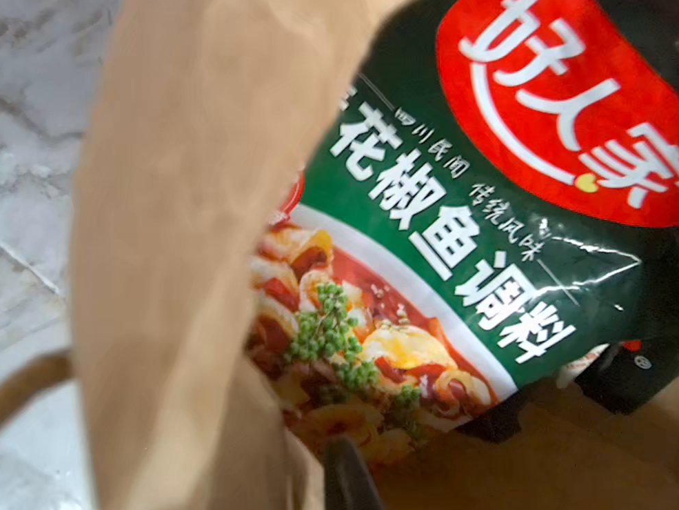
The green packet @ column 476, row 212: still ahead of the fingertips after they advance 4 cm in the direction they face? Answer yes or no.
Yes

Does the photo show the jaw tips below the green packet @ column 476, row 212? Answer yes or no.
Yes.

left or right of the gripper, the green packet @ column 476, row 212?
Right for the green packet @ column 476, row 212.

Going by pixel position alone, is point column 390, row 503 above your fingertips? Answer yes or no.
No.

